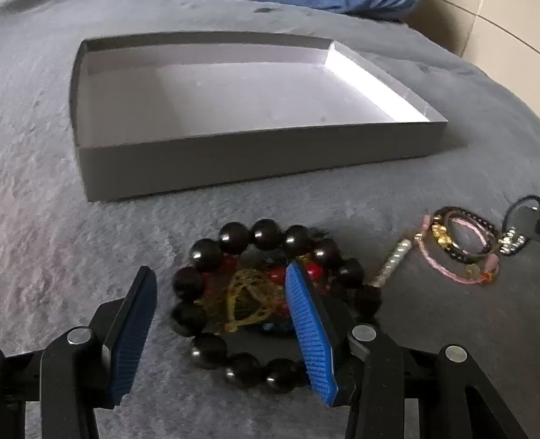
> How far off is point [427, 37] from whoever took this picture? Use centimeters.
Looks like 145.2 cm.
> If I'm looking through this camera, how far away is point [138, 69]? Use centimeters.
Somewhere near 27.1 cm.
> Which of these is closer to the viewer: point [240, 25] or point [394, 215]?
Point [394, 215] is the nearer one.
> In this image, which is closer: point [241, 395] or point [388, 146]?
Point [241, 395].
